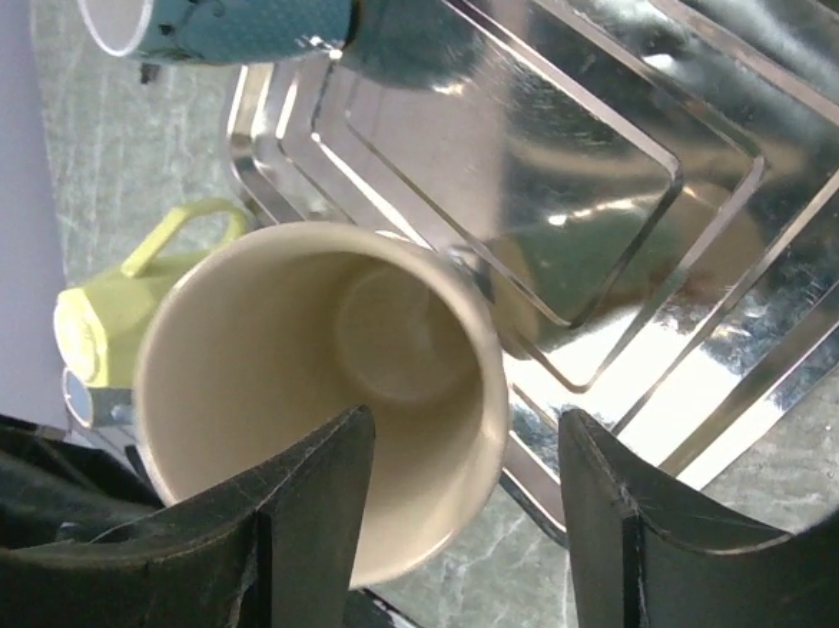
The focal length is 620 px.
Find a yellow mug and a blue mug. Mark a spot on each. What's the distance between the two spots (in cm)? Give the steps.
Yellow mug: at (105, 308), depth ~ 33.7 cm
Blue mug: at (163, 32), depth ~ 24.9 cm
Difference across the image ~ 13.3 cm
Depth difference = 33.7 - 24.9 = 8.8 cm
Straight-line distance = sqrt(difference across the image**2 + depth difference**2) = sqrt(13.3**2 + 8.8**2) = 15.9 cm
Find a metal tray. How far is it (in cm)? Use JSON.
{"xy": [699, 172], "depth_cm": 23.6}
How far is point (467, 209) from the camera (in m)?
0.304
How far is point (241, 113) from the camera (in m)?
0.384
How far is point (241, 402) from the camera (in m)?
0.185
